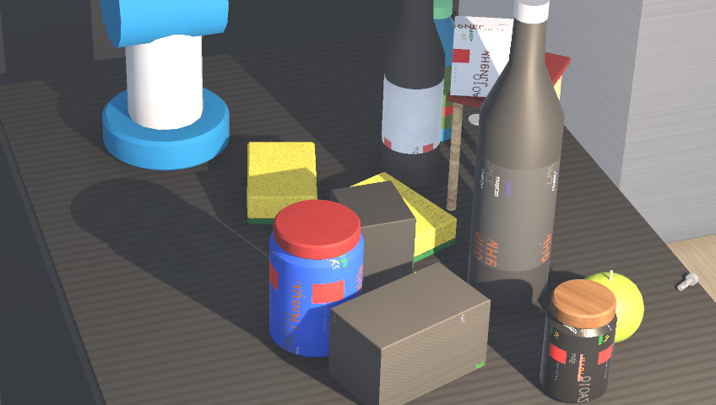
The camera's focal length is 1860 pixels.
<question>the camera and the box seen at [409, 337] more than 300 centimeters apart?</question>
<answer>No</answer>
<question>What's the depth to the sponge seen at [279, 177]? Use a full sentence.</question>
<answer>The range from the camera to the sponge seen at [279, 177] is 185 centimeters.</answer>
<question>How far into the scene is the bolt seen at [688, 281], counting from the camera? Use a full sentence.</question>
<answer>The bolt seen at [688, 281] lies at roughly 176 centimeters from the camera.</answer>
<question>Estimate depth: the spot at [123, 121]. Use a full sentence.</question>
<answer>Relative to the camera, the spot at [123, 121] sits at a depth of 192 centimeters.</answer>
